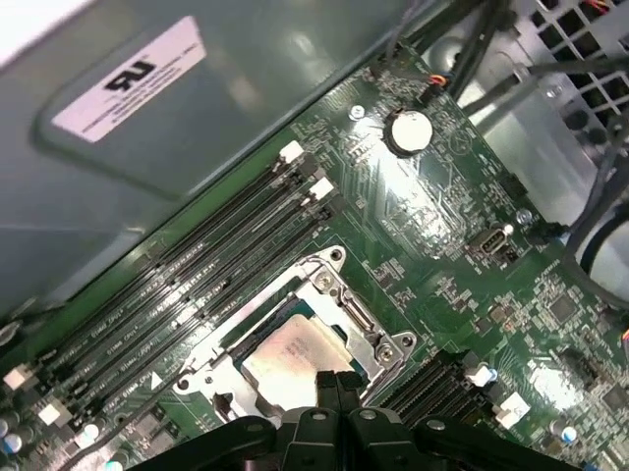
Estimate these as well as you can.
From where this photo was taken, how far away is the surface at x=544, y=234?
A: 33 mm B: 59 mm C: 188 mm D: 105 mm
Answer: C: 188 mm
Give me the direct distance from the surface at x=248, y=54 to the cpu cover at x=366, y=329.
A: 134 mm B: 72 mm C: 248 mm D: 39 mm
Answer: A: 134 mm
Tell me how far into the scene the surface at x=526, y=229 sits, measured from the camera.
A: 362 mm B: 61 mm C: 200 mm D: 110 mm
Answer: C: 200 mm
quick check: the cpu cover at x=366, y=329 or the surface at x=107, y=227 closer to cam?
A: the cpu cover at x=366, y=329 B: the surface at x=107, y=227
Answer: B: the surface at x=107, y=227
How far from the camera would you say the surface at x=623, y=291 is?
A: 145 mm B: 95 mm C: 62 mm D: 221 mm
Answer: D: 221 mm
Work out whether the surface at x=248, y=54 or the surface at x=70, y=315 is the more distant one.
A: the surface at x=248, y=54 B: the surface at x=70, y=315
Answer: B: the surface at x=70, y=315
